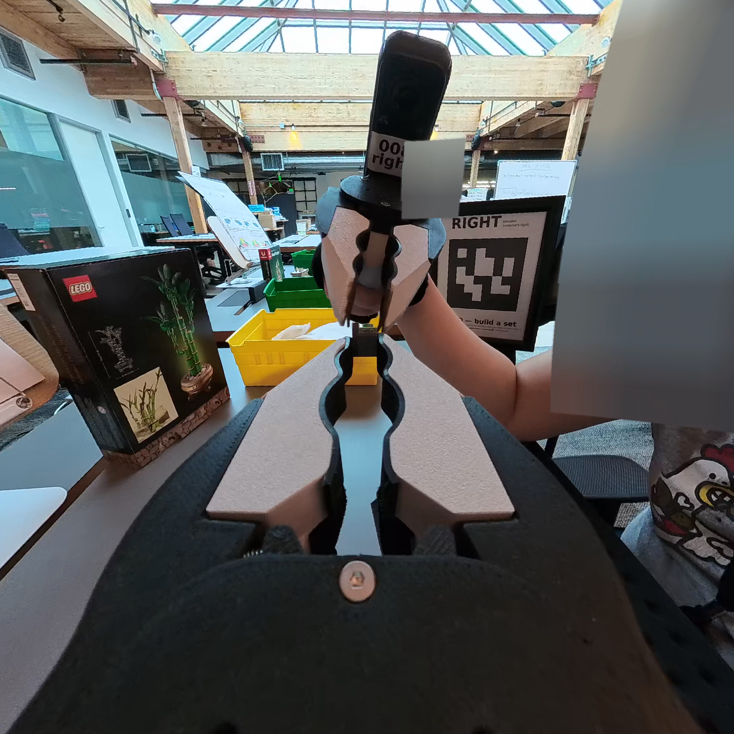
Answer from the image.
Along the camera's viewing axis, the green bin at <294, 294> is 83.3 centimetres out.
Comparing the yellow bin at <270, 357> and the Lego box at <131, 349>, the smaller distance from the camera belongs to the Lego box.
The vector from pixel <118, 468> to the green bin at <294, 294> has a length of 55.2 centimetres.
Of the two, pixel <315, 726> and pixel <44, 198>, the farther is pixel <44, 198>.
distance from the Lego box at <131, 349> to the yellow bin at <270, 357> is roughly 22.1 centimetres
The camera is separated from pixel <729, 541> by 25.2 centimetres.
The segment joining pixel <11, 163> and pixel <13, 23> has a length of 172.3 centimetres.
